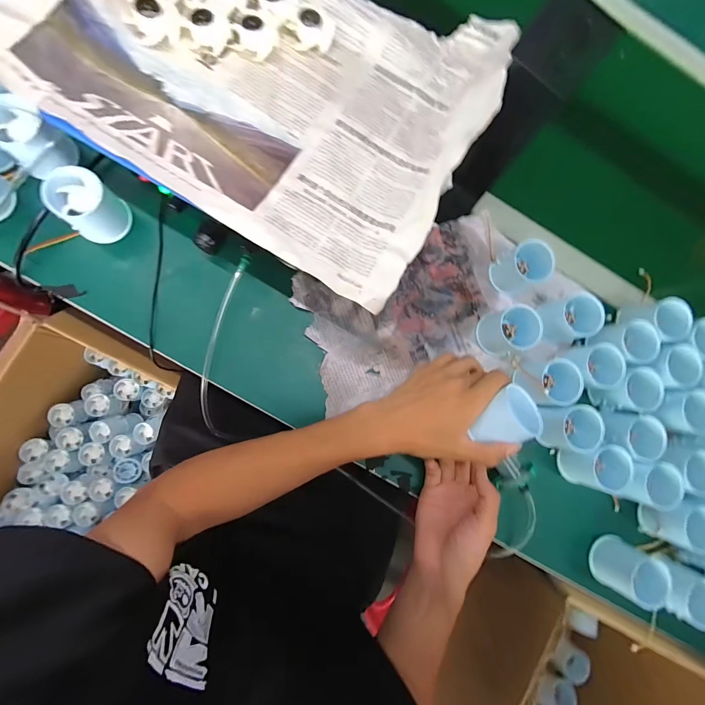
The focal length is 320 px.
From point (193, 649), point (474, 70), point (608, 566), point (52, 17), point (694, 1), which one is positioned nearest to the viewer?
point (193, 649)

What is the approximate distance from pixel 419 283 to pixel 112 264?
347 mm

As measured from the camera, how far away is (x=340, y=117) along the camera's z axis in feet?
1.030

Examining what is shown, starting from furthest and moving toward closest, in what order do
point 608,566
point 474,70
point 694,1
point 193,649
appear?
point 694,1
point 608,566
point 474,70
point 193,649

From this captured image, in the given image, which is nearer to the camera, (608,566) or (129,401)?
(608,566)

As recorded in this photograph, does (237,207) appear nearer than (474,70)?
Yes

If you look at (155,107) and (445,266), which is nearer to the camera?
(155,107)

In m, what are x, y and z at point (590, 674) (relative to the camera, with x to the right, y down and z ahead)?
(0.439, 0.594, 0.588)

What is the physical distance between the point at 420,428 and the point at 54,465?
886mm

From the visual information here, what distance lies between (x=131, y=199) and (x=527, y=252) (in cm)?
45.6

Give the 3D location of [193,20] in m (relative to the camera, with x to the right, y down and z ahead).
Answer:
(-0.145, -0.304, 0.292)

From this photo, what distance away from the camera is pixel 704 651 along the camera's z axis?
422 mm

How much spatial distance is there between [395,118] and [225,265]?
0.243 meters

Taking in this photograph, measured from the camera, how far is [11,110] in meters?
0.312

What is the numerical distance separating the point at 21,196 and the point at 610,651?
108.0cm

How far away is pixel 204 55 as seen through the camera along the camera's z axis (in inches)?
11.83

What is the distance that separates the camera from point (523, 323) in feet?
1.240

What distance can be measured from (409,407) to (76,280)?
37.9 cm

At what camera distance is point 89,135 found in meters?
0.267

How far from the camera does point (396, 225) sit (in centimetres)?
30.1

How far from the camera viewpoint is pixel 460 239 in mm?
397

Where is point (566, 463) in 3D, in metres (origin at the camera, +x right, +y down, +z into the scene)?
(0.261, 0.135, 0.388)

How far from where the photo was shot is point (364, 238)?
0.298 metres
